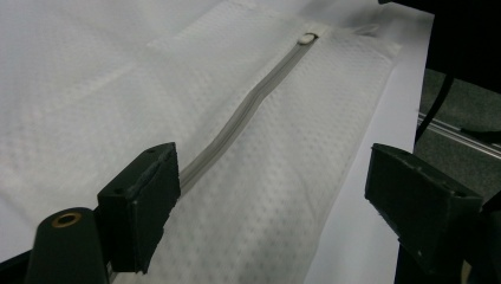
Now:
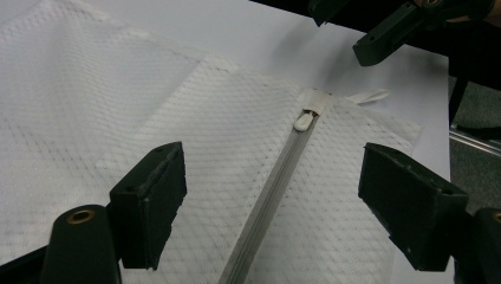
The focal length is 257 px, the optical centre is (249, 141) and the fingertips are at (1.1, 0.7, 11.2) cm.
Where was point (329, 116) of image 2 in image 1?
[327, 38]
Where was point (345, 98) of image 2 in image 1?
[342, 29]
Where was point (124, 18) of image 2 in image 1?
out of view
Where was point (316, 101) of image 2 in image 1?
[317, 27]
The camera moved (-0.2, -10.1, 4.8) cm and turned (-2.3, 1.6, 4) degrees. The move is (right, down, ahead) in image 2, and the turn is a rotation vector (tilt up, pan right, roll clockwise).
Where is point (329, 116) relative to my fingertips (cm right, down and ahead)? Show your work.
Match in image 1: (327, 38)
Lens distortion: small
Corrected for the turn = (327, 38) rotated by (2.3, -1.6, -4) degrees = (313, 22)
Disparity in y = 22 - 116 = -94 px
Pixels from centre = 22 - 141 = -119 px
Depth = (focal length * move down - pixels from centre * move ahead) / disparity = (257 * (-10.1) - (-119) * 4.8) / (-94) = (-2595.7 - (-571.2)) / (-94) = -2024.5 / (-94) = 21.5 cm
Right of the camera = (x - centre x) * depth / focal length = (329 - 249) * 21.5 / 257 = 6.7 cm
Down from the camera = (y - centre y) * depth / focal length = (116 - 141) * 21.5 / 257 = -2.1 cm
From the fingertips = (right, down, depth) - fingertips = (6.7, -2.1, 21.5) - (1.1, 0.7, 11.2) = (5.6, -2.8, 10.3) cm
Would the fingertips close on that exact spot? no
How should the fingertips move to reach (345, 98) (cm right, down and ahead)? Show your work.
Match in image 1: (342, 29)
Lens distortion: small
Corrected for the turn = (342, 29) rotated by (2.3, -1.6, -4) degrees = (327, 12)
Disparity in y = 12 - 98 = -86 px
Pixels from centre = 12 - 141 = -129 px
Depth = (focal length * move down - pixels from centre * move ahead) / disparity = (257 * (-10.1) - (-129) * 4.8) / (-86) = (-2595.7 - (-619.2)) / (-86) = -1976.5 / (-86) = 23.0 cm
Right of the camera = (x - centre x) * depth / focal length = (345 - 249) * 23.0 / 257 = 8.6 cm
Down from the camera = (y - centre y) * depth / focal length = (98 - 141) * 23.0 / 257 = -3.8 cm
From the fingertips = (right, down, depth) - fingertips = (8.6, -3.8, 23.0) - (1.1, 0.7, 11.2) = (7.5, -4.5, 11.8) cm
Would the fingertips close on that exact spot? no
